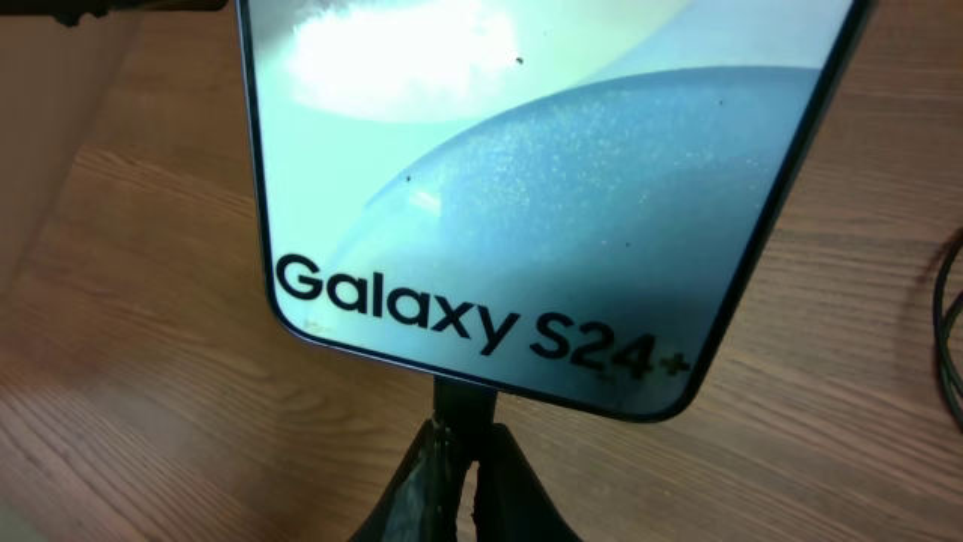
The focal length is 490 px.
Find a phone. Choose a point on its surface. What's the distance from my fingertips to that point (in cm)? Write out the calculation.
Where the fingertips would meet: pixel (476, 448), depth ≈ 9.5 cm
Phone: pixel (527, 152), depth ≈ 6.6 cm
Ahead = object depth - fingertip depth = 6.6 - 9.5 = -2.9 cm
Right of the fingertips ≈ 0.7 cm
Down from the fingertips ≈ -5.0 cm
Straight-line distance = √(ahead² + right² + down²) = √((-2.9)² + 0.7² + (-5.0)²) = 5.8 cm
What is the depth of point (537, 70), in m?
0.06
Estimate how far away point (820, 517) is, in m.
0.32
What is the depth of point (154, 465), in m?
0.51
